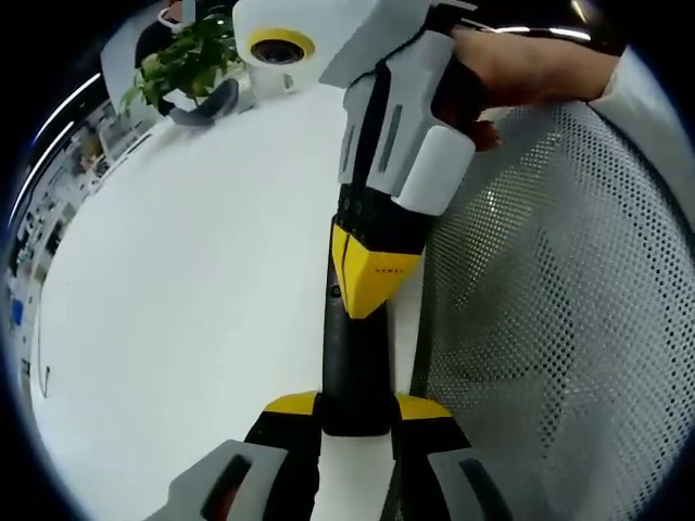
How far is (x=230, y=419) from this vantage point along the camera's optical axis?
0.370 ft

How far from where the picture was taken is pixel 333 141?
0.258 m

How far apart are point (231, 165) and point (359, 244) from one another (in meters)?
0.265

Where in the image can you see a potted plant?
(185, 61)

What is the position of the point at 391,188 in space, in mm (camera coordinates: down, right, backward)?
(-29, 11, -70)

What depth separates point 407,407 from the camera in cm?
8.8

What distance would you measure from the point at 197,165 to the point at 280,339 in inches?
12.22

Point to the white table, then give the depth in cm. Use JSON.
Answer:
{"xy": [185, 282], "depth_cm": 16.2}

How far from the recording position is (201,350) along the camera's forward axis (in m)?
0.135

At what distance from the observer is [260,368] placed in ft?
0.431

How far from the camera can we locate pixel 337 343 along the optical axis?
0.116 m

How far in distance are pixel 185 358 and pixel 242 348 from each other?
0.182ft

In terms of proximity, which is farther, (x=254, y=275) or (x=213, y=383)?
(x=254, y=275)

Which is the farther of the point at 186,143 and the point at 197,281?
the point at 186,143

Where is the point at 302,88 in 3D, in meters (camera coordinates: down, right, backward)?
(-0.475, -0.141, -0.420)

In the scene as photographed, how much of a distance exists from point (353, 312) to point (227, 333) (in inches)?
3.85

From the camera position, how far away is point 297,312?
15.0 centimetres

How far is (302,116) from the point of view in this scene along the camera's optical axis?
0.310 m

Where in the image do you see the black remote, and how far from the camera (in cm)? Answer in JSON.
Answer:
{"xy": [355, 358], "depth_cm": 11.2}

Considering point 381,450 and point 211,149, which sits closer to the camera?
point 381,450
